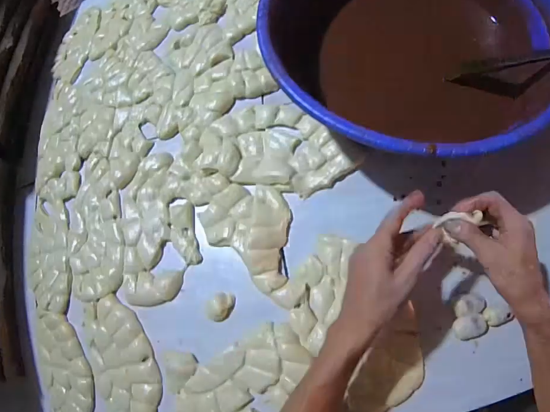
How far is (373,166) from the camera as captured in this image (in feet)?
1.57

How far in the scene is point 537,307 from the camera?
0.27 meters

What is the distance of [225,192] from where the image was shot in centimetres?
52.0

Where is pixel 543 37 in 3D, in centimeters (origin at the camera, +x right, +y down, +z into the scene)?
(36.6, -24.2, 36.7)

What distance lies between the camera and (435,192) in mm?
460

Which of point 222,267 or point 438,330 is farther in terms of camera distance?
point 222,267

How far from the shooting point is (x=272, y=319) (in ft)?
1.52

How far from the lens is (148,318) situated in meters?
0.50

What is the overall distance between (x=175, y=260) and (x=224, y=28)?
0.40 metres

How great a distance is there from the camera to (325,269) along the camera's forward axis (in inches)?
18.30

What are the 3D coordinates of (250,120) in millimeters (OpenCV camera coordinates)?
(-39, -127, 541)

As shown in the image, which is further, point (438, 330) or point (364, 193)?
point (364, 193)

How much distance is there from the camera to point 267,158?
0.52 meters

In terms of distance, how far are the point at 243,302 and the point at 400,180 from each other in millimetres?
271

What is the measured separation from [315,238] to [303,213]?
38mm

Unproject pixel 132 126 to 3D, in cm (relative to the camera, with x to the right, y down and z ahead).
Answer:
(-25.4, -13.1, 59.4)

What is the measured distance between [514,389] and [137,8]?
38.20 inches

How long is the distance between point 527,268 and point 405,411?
252mm

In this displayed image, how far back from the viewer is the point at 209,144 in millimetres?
539

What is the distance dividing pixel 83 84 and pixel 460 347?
82.2 cm
